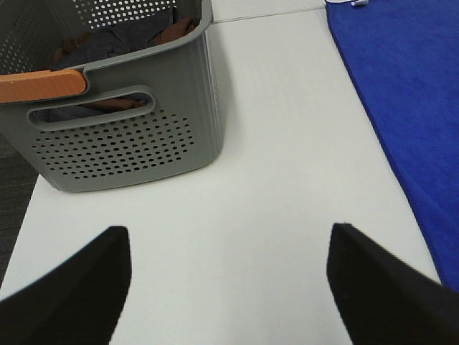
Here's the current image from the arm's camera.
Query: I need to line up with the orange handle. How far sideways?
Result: It comes to 0.159m to the left.
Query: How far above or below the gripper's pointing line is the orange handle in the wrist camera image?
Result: A correction of 0.021m up.
